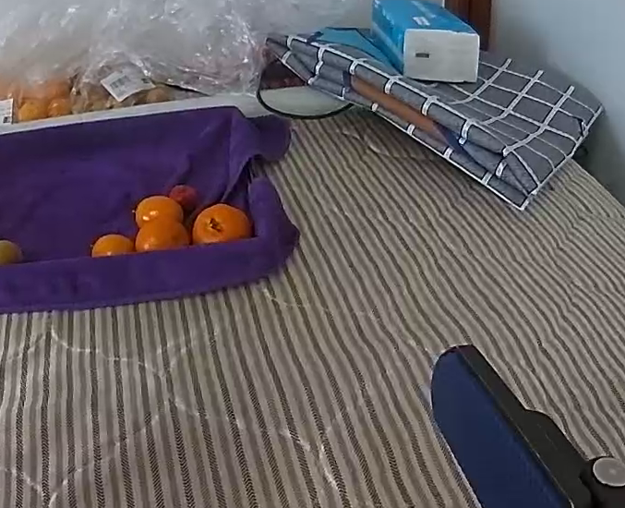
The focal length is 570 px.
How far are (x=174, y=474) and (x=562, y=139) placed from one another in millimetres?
463

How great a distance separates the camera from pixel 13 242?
422 millimetres

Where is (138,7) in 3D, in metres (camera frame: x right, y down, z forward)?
(-0.190, -0.278, 0.578)

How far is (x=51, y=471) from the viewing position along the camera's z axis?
28.3 cm

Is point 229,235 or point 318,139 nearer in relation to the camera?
point 229,235

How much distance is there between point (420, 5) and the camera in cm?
62.6

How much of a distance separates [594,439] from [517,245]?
0.587ft

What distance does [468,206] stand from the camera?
48.1cm

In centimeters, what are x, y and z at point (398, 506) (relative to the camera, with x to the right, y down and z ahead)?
(5.1, 13.5, 28.4)

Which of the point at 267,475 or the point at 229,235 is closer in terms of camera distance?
the point at 267,475

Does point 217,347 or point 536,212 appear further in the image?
point 536,212

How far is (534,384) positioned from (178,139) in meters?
0.379

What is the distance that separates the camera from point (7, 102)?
1.820 ft

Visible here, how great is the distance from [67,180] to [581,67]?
1.927ft

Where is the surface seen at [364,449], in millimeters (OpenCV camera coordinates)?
(33, 111, 311)

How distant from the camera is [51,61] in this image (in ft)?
1.918

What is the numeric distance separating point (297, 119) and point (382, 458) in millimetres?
353

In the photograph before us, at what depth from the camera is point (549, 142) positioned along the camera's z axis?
521 mm

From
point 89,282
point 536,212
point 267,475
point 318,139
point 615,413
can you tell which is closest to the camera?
point 267,475

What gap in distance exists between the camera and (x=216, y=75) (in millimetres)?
556

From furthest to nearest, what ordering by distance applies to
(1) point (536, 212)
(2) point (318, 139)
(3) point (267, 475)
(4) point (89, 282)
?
(2) point (318, 139) → (1) point (536, 212) → (4) point (89, 282) → (3) point (267, 475)

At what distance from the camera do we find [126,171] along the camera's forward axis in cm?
49.4
